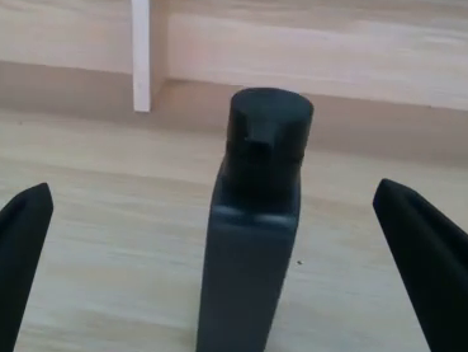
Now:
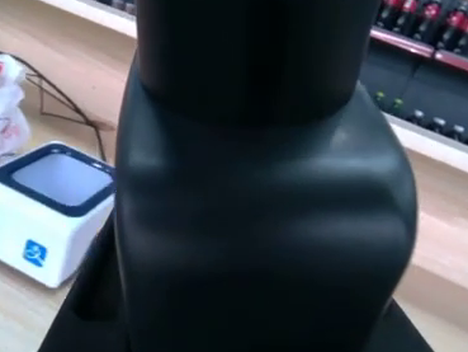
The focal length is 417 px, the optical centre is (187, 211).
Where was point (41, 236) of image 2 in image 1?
out of view
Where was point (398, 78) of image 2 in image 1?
out of view
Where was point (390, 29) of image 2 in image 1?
out of view
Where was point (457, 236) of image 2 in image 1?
[350, 44]
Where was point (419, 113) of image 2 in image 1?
out of view
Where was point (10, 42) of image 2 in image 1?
out of view
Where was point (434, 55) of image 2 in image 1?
out of view
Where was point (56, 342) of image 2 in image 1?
on the gripper
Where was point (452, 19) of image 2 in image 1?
out of view
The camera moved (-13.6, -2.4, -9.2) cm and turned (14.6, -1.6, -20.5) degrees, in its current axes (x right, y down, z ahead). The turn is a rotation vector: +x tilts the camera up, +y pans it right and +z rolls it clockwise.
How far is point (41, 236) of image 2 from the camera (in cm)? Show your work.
In image 1: out of view, so can't triangulate
Depth by eye ≈ 28.9 cm
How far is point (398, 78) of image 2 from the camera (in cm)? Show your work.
In image 1: out of view, so can't triangulate
Depth by eye ≈ 166.7 cm
